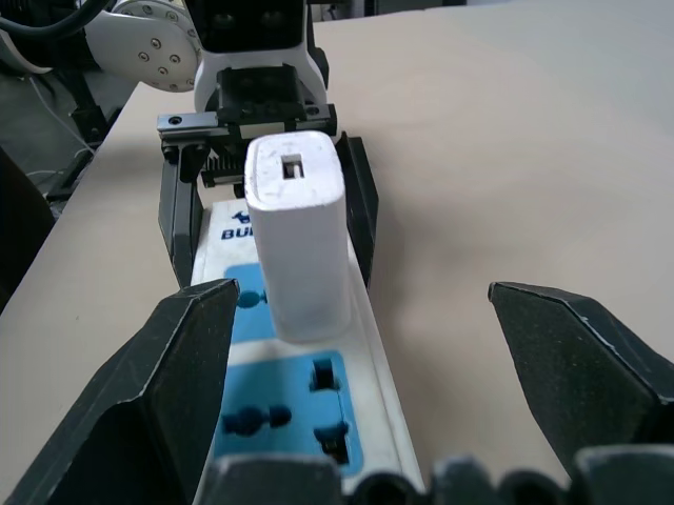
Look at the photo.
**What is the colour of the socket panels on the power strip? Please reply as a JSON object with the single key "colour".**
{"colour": "blue"}

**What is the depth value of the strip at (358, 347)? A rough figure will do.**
11cm.

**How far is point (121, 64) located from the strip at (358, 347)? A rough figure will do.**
24cm.

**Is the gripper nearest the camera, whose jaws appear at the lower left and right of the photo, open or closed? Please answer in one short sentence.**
The gripper nearest the camera is open.

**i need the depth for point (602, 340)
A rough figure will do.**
7cm.

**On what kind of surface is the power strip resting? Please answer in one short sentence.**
The power strip is resting on a plain, pale beige tabletop.

